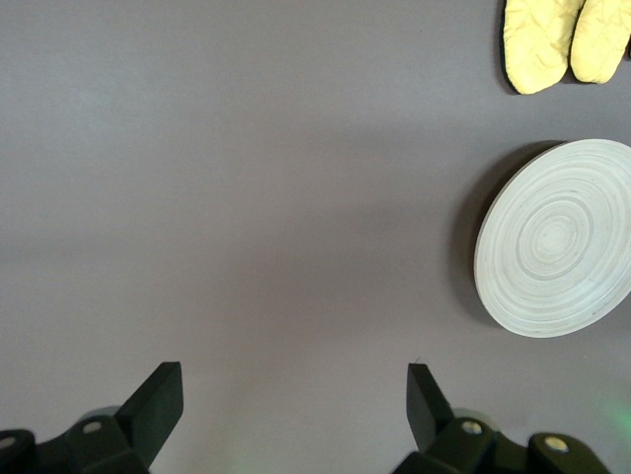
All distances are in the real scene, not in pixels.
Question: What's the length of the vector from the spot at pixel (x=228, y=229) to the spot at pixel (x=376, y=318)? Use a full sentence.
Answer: The real-world distance between the spot at pixel (x=228, y=229) and the spot at pixel (x=376, y=318) is approximately 25.2 cm.

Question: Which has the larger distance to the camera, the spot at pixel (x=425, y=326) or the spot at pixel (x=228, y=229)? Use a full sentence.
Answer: When the spot at pixel (x=425, y=326) and the spot at pixel (x=228, y=229) are compared by camera distance, the farther is the spot at pixel (x=425, y=326).

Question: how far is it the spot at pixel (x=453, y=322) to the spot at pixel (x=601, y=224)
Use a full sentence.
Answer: The straight-line distance between the spot at pixel (x=453, y=322) and the spot at pixel (x=601, y=224) is 25.7 cm.

